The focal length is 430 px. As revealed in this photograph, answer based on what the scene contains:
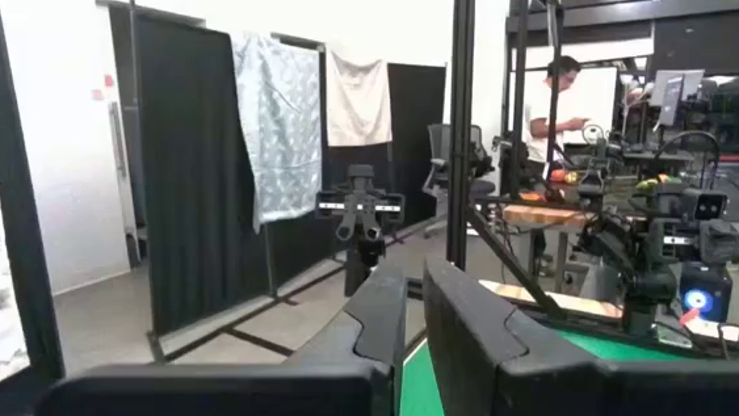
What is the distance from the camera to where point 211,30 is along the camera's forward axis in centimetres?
236.1

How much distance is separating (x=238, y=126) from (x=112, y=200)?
121.6 centimetres

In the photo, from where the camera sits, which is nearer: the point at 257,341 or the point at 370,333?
the point at 370,333

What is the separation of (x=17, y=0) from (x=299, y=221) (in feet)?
6.999

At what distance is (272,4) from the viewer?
3369mm

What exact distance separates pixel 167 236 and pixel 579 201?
2.070 m

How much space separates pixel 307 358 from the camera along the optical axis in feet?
0.199

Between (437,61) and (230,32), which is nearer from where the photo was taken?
(230,32)

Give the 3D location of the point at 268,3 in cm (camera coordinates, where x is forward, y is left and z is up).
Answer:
(334.2, 78.9, 160.3)

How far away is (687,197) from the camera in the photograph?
2.081 feet

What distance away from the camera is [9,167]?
4.403 ft

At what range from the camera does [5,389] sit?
1421 millimetres

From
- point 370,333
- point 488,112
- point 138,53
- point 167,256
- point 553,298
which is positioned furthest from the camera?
point 488,112

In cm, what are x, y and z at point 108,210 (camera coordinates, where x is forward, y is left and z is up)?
(308.9, 186.5, -1.9)

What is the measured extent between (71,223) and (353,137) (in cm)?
211.0

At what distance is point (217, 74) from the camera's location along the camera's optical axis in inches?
95.68

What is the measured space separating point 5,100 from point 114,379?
171.5 centimetres

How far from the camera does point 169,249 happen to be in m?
2.387

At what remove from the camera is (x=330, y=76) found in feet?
11.006

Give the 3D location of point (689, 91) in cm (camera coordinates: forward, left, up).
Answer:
(234.7, -183.0, 66.7)

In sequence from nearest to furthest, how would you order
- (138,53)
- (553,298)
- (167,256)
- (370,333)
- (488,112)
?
(370,333) < (553,298) < (138,53) < (167,256) < (488,112)

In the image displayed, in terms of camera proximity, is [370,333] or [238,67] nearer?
[370,333]

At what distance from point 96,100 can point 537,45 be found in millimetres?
3096
